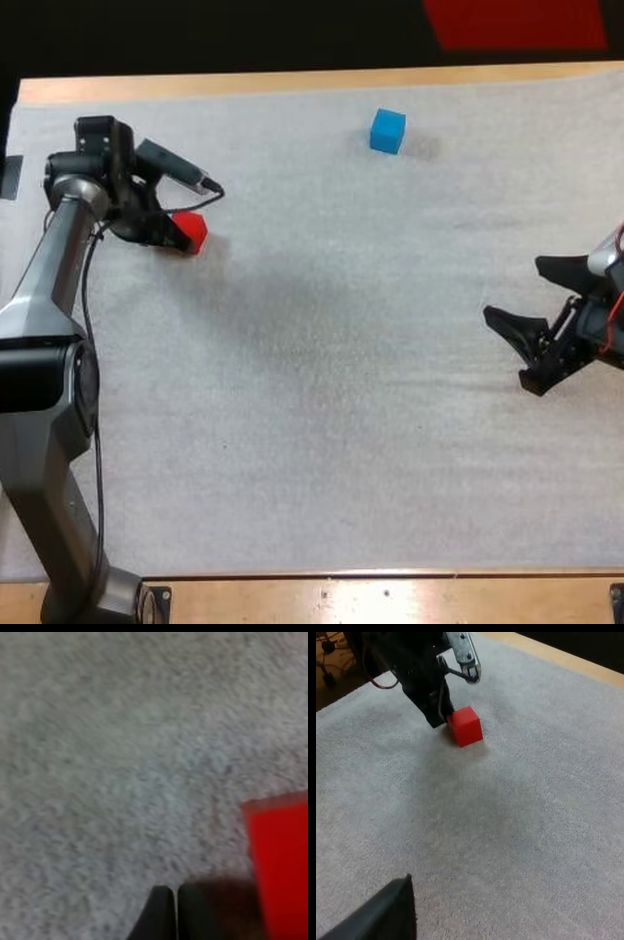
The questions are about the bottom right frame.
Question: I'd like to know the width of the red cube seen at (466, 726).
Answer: 4.5 cm.

